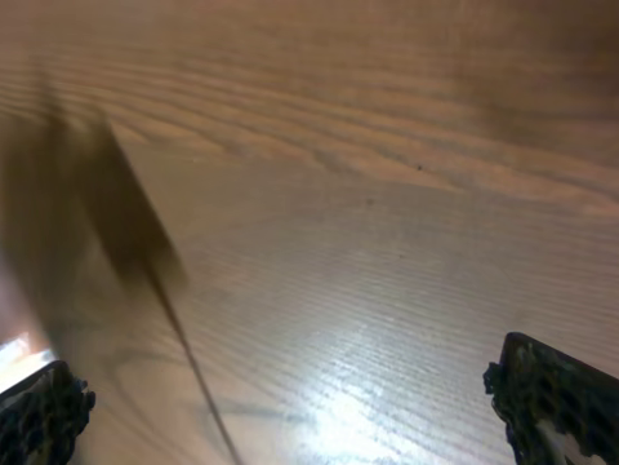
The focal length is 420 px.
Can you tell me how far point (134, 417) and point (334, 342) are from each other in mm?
212

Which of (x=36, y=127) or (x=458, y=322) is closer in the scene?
(x=458, y=322)

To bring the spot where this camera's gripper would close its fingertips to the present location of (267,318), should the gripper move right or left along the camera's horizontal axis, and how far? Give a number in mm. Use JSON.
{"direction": "left", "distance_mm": 24}

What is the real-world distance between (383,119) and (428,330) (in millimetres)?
144

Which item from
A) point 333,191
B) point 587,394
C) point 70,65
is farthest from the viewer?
point 70,65

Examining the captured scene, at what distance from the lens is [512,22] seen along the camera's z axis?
0.869 feet

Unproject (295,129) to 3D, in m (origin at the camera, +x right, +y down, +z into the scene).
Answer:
(-0.011, -0.077, 0.317)

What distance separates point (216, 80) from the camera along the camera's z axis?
344mm

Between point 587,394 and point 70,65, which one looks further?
point 70,65

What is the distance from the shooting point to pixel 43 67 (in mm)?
427

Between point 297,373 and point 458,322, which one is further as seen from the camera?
point 297,373

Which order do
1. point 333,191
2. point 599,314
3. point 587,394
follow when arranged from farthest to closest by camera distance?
point 333,191, point 599,314, point 587,394

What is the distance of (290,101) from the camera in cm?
31.8

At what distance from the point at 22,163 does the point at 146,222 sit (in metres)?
0.196

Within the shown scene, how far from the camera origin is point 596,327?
247mm

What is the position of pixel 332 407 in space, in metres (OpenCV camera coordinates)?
(0.015, 0.125, 0.302)

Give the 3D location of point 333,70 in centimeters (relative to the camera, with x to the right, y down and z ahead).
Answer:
(1.7, -11.8, 30.7)

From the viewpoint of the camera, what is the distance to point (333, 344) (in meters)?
0.303

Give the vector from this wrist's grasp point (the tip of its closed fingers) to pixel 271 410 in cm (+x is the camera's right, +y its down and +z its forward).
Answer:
(-2.1, 10.2, 22.6)

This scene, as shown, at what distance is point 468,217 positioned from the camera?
0.893 ft

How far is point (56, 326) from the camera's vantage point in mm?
413

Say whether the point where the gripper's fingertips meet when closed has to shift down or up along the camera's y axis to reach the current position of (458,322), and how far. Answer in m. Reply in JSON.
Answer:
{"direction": "down", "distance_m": 0.022}

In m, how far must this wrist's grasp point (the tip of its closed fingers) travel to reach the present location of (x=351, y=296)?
0.208

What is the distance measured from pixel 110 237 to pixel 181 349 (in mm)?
130

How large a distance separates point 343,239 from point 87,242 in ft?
0.861

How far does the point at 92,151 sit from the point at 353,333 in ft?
1.001

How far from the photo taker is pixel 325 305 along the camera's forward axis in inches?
12.03
